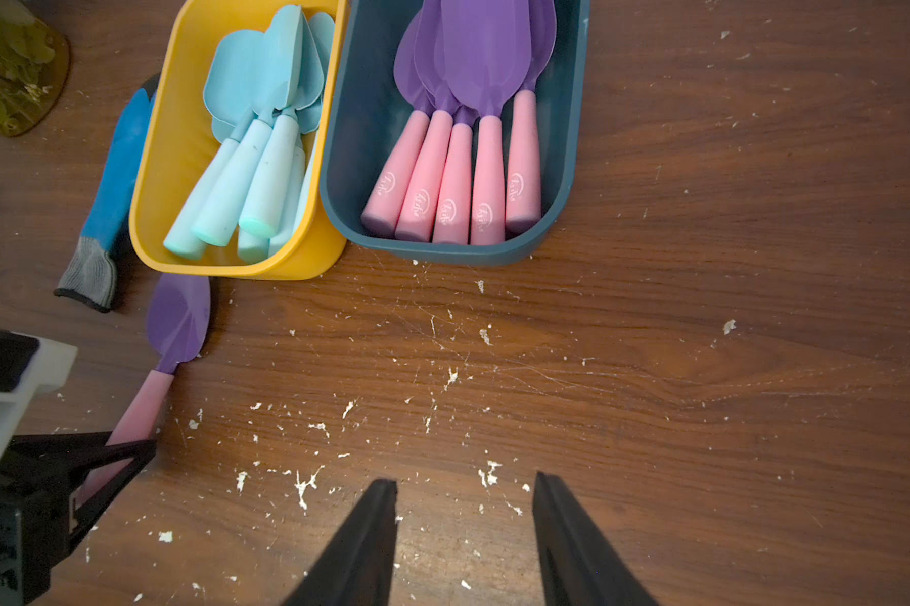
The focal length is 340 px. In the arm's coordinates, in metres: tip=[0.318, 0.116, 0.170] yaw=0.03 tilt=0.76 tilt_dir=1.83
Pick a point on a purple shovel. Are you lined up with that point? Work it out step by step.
Purple shovel: pixel (486, 28)
Spot straight below the gripper: (501, 442)
Error right in the image ≈ 0.002 m
Error up in the image ≈ 0.284 m
Image right, in the arm's axes = (cos(yaw), sin(yaw)) = (cos(0.03), sin(0.03)) = (1.000, 0.030)
Image up, in the arm's axes = (-sin(yaw), cos(yaw)) = (-0.030, 1.000)
Move = error right · image right + error up · image up = 0.002 · (1.000, 0.030) + 0.284 · (-0.030, 1.000) = (-0.007, 0.284) m
Target = tip + move = (0.318, 0.116) + (-0.007, 0.284) = (0.311, 0.400) m
Distance to move = √((-0.007)² + 0.284²) = 0.284 m
Lined up (within 0.02 m)? 0.284 ≥ 0.02, so no
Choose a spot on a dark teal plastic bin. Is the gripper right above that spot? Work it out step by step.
Dark teal plastic bin: pixel (372, 110)
Spot straight below the gripper: (501, 442)
Error right in the image ≈ -0.093 m
Error up in the image ≈ 0.238 m
Image right, in the arm's axes = (cos(yaw), sin(yaw)) = (cos(0.03), sin(0.03)) = (1.000, 0.030)
Image up, in the arm's axes = (-sin(yaw), cos(yaw)) = (-0.030, 1.000)
Move = error right · image right + error up · image up = -0.093 · (1.000, 0.030) + 0.238 · (-0.030, 1.000) = (-0.100, 0.235) m
Target = tip + move = (0.318, 0.116) + (-0.100, 0.235) = (0.218, 0.351) m
Distance to move = √((-0.100)² + 0.235²) = 0.255 m
Lined up (within 0.02 m)? 0.255 ≥ 0.02, so no
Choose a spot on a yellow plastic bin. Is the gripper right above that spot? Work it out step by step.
Yellow plastic bin: pixel (180, 148)
Spot straight below the gripper: (501, 442)
Error right in the image ≈ -0.266 m
Error up in the image ≈ 0.223 m
Image right, in the arm's axes = (cos(yaw), sin(yaw)) = (cos(0.03), sin(0.03)) = (1.000, 0.030)
Image up, in the arm's axes = (-sin(yaw), cos(yaw)) = (-0.030, 1.000)
Move = error right · image right + error up · image up = -0.266 · (1.000, 0.030) + 0.223 · (-0.030, 1.000) = (-0.273, 0.215) m
Target = tip + move = (0.318, 0.116) + (-0.273, 0.215) = (0.045, 0.331) m
Distance to move = √((-0.273)² + 0.215²) = 0.347 m
Lined up (within 0.02 m)? 0.347 ≥ 0.02, so no
